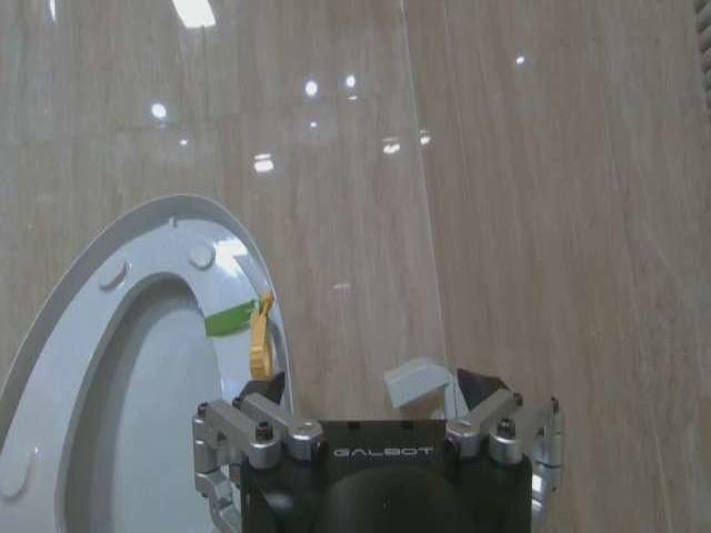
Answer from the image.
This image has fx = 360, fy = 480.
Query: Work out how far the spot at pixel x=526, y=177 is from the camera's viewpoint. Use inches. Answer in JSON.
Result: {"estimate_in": 16.7}
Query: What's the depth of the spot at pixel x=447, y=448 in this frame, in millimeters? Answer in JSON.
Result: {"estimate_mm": 127}
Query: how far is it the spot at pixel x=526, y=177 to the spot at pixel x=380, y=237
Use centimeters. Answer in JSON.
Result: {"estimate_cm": 43.3}
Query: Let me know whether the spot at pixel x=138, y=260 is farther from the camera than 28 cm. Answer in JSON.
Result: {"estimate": true}
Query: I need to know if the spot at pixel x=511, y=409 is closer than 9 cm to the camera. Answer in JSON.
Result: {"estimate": false}
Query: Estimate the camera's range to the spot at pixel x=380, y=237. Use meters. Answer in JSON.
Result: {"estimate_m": 0.829}
